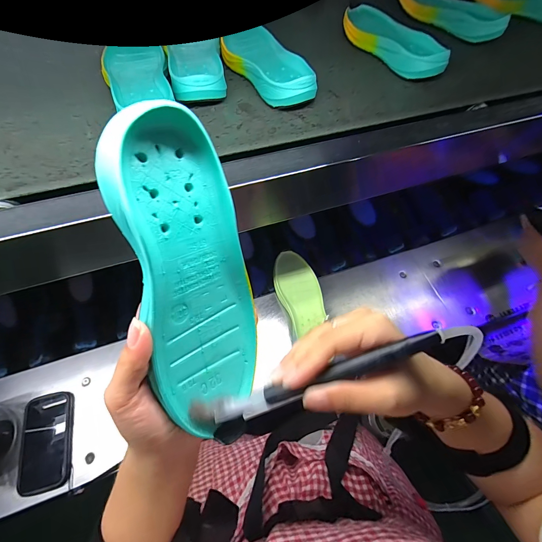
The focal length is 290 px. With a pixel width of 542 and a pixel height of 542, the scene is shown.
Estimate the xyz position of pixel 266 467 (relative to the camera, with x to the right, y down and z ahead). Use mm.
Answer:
(-7, 261, 410)

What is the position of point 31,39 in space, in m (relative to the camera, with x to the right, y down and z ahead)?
(-0.378, -0.364, 0.435)

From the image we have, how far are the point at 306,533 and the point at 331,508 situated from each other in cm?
11.4

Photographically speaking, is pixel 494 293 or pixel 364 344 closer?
pixel 364 344

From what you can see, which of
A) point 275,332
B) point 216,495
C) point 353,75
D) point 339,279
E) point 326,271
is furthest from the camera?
point 326,271

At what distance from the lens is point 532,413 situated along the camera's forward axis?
725 mm

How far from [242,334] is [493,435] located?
21.7cm

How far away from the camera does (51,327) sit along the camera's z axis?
698mm

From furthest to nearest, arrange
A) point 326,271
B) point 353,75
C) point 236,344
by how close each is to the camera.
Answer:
1. point 326,271
2. point 353,75
3. point 236,344

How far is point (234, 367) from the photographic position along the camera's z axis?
0.788 ft

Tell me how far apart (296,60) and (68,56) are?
0.34 metres

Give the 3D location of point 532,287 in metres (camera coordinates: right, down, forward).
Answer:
(0.580, 0.035, 0.671)

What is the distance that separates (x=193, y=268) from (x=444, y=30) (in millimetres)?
710

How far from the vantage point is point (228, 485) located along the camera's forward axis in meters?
0.44

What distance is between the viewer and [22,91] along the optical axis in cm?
38.0

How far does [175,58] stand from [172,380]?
44.7 centimetres

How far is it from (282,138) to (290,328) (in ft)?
1.41

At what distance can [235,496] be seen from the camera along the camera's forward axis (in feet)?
1.38

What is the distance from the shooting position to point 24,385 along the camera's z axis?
0.62 m

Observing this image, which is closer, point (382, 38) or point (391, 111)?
point (391, 111)

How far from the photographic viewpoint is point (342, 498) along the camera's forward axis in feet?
1.25

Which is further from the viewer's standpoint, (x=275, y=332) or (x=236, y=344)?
(x=275, y=332)

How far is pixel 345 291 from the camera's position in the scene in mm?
752
